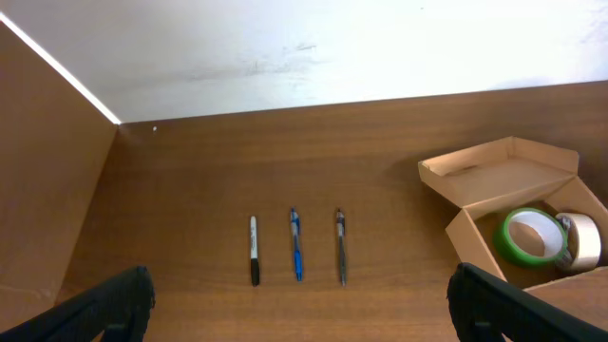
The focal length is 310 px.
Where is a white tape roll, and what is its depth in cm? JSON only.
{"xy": [579, 260], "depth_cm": 45.6}
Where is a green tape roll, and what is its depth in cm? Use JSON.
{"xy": [528, 217], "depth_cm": 50.7}
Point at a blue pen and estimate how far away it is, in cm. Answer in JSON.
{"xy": [294, 214], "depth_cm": 61.7}
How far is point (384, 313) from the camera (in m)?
0.515
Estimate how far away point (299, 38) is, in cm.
59.1
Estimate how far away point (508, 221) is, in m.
0.507
